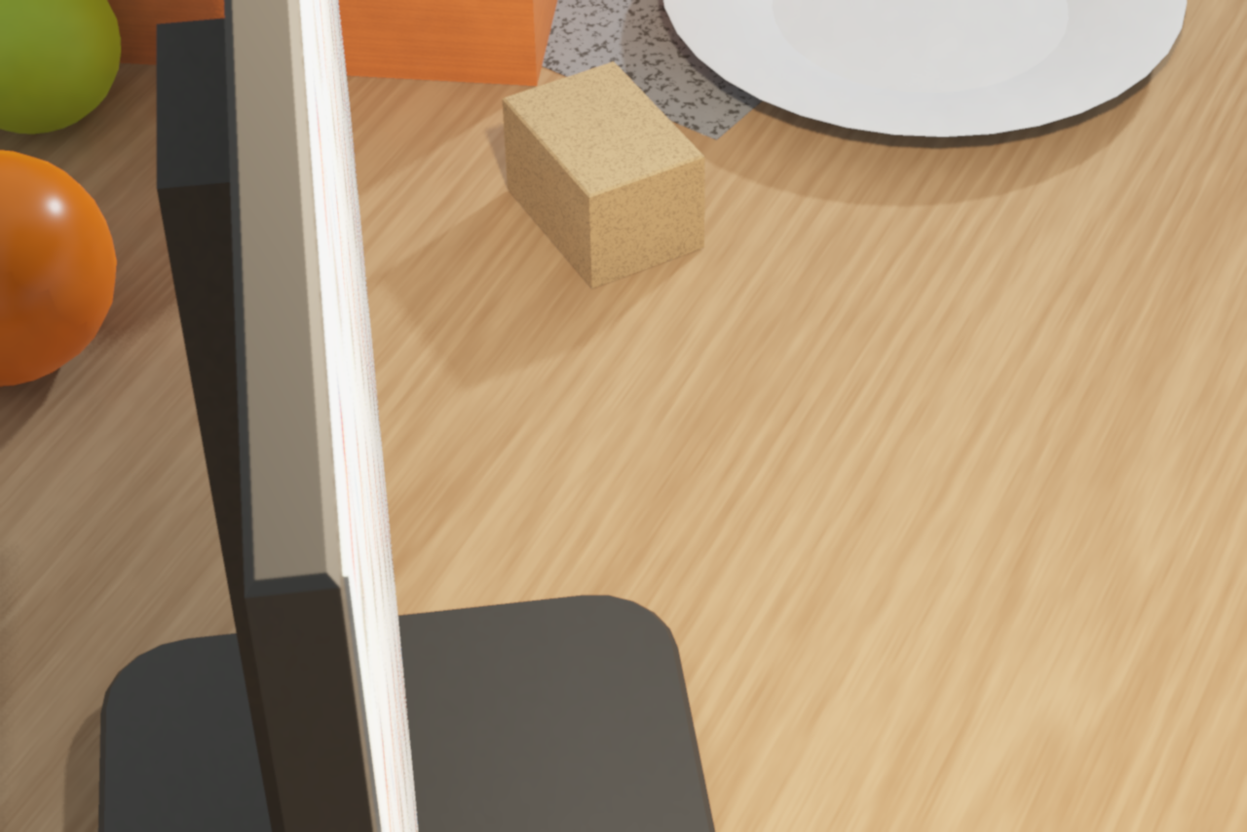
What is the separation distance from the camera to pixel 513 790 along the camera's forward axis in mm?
711

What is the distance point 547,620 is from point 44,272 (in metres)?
0.201

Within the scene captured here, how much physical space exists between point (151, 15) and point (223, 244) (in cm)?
51.1

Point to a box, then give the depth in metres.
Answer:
(604,173), 0.865 metres

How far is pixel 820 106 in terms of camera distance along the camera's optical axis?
0.936 m

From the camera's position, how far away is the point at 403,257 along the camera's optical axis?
900mm

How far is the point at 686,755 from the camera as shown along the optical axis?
719 millimetres

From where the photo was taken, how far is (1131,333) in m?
0.864

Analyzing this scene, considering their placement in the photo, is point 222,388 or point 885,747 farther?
point 885,747

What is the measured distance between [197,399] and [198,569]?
286 mm

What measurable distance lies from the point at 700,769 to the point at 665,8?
370 millimetres

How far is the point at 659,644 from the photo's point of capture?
0.750 metres

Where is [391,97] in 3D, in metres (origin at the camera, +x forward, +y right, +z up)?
(0.970, -0.089, 0.122)

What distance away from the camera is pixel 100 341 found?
0.869 metres

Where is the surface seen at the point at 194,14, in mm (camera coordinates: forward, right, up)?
(969, -164, 154)

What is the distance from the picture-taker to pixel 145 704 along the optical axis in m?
0.736

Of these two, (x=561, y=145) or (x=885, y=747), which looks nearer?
(x=885, y=747)

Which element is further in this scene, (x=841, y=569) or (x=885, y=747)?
(x=841, y=569)
